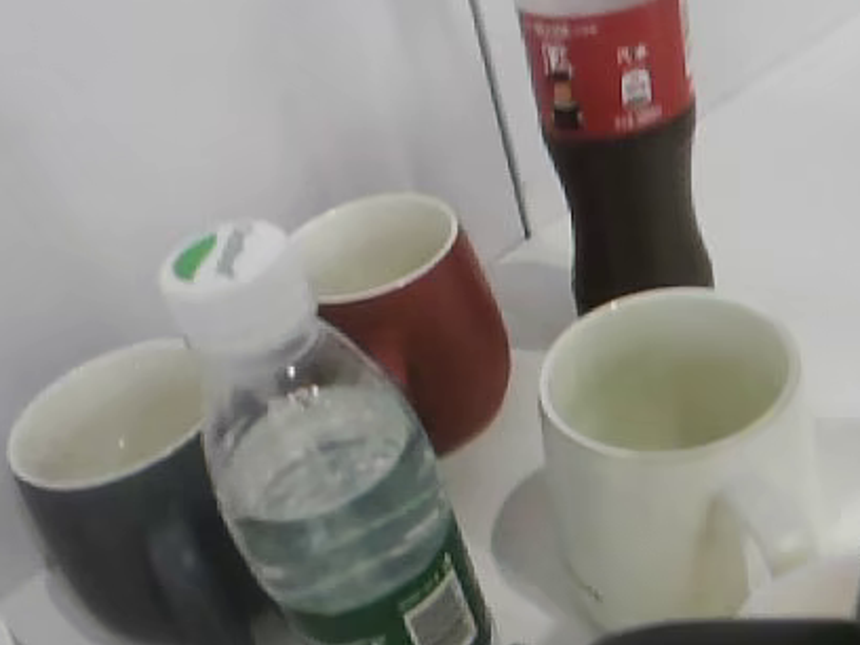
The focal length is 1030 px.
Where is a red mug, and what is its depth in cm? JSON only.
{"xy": [414, 304], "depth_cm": 39.2}
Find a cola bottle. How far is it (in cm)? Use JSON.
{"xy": [620, 138], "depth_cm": 37.6}
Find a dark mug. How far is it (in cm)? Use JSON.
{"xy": [119, 487], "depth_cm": 32.1}
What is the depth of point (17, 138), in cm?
37.4
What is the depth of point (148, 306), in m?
0.432
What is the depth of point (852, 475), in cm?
38.2
